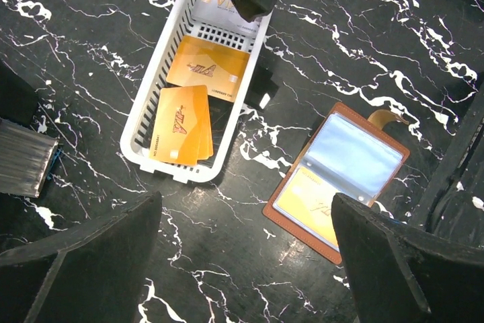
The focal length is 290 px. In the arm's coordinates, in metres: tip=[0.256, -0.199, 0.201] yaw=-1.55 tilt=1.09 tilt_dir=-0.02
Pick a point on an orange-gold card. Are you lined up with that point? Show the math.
Orange-gold card: at (210, 64)
Where the gripper would land if lowered straight down: (232, 213)
Gap right in the image ≈ -0.029 m
Gap up in the image ≈ 0.174 m
Image right, in the arm's axes = (cos(yaw), sin(yaw)) = (cos(-1.55), sin(-1.55)) = (0.021, -1.000)
Image up, in the arm's axes = (-sin(yaw), cos(yaw)) = (1.000, 0.021)
Move = gap right · image right + gap up · image up = -0.029 · (0.021, -1.000) + 0.174 · (1.000, 0.021) = (0.173, 0.033) m
Goal = tip + move = (0.256, -0.199) + (0.173, 0.033) = (0.429, -0.166) m
Distance to move = √(0.173² + 0.033²) = 0.176 m
Lined up (within 0.02 m)? 0.176 ≥ 0.02, so no
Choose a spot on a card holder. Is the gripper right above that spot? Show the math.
Card holder: at (350, 159)
Where the gripper would land if lowered straight down: (232, 213)
Gap right in the image ≈ 0.133 m
Gap up in the image ≈ 0.060 m
Image right, in the arm's axes = (cos(yaw), sin(yaw)) = (cos(-1.55), sin(-1.55)) = (0.021, -1.000)
Image up, in the arm's axes = (-sin(yaw), cos(yaw)) = (1.000, 0.021)
Move = gap right · image right + gap up · image up = 0.133 · (0.021, -1.000) + 0.060 · (1.000, 0.021) = (0.063, -0.132) m
Goal = tip + move = (0.256, -0.199) + (0.063, -0.132) = (0.319, -0.331) m
Distance to move = √(0.063² + (-0.132)²) = 0.146 m
Lined up (within 0.02 m)? 0.146 ≥ 0.02, so no
